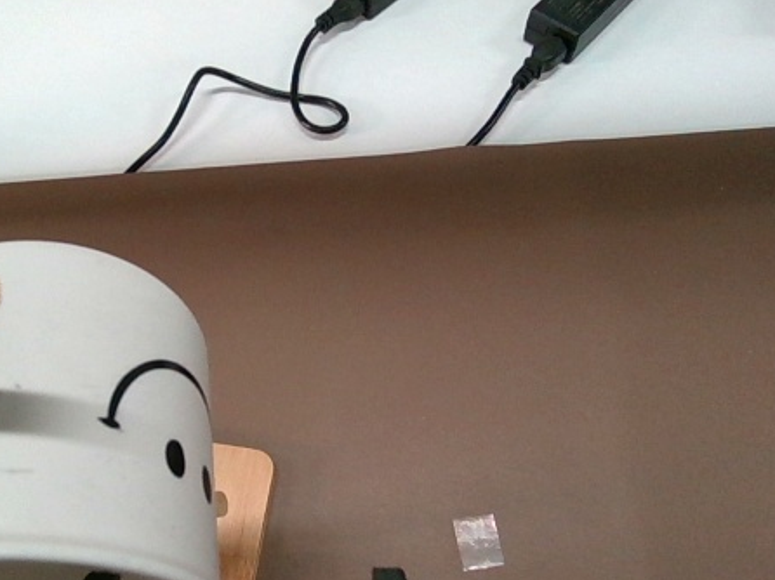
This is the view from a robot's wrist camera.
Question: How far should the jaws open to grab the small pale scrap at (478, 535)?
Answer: 1.0 inches

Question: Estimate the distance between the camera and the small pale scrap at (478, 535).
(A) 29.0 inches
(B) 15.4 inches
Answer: B

